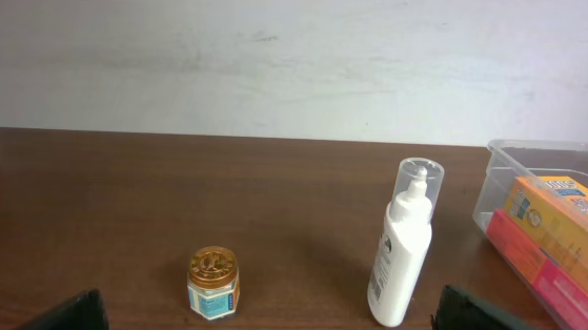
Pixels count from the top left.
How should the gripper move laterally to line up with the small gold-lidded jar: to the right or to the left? left
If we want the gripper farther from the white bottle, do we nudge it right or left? left
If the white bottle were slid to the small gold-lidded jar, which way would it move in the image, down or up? down
